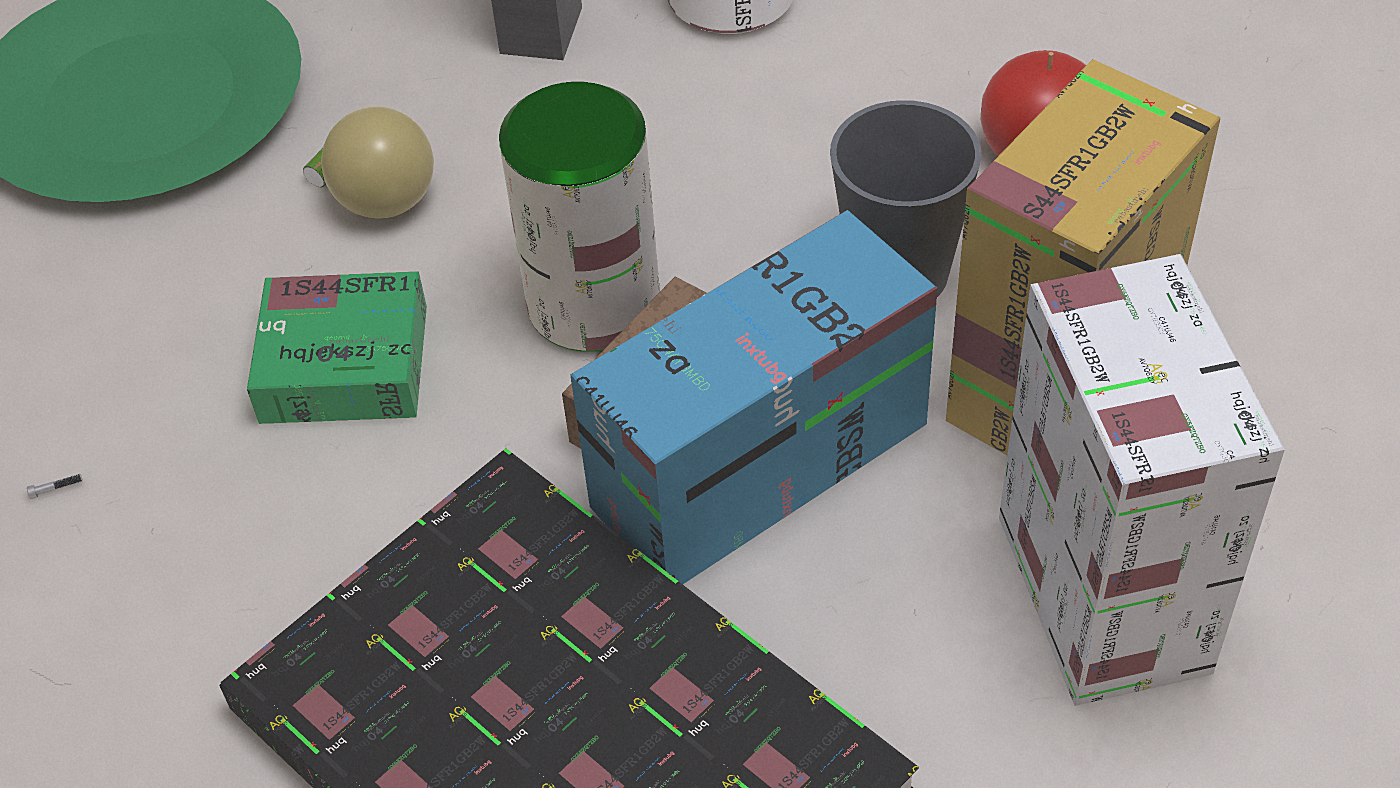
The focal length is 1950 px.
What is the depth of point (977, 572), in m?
0.86
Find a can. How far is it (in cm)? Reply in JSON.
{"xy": [581, 211], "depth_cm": 86.6}
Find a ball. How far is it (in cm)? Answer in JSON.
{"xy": [377, 162], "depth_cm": 96.6}
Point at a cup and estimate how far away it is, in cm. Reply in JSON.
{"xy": [908, 169], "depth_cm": 95.1}
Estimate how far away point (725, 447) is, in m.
0.81
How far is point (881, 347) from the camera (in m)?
0.84
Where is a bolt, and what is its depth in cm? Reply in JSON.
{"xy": [52, 485], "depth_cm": 90.3}
